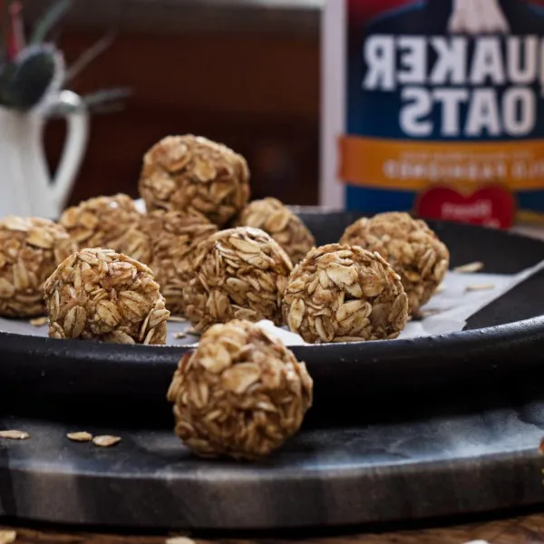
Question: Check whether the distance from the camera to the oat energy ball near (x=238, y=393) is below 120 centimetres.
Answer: yes

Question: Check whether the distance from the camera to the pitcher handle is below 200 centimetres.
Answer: yes

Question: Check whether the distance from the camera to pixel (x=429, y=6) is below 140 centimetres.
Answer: yes

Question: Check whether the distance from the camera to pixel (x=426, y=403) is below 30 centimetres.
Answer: no

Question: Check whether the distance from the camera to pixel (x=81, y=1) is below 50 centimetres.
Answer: no

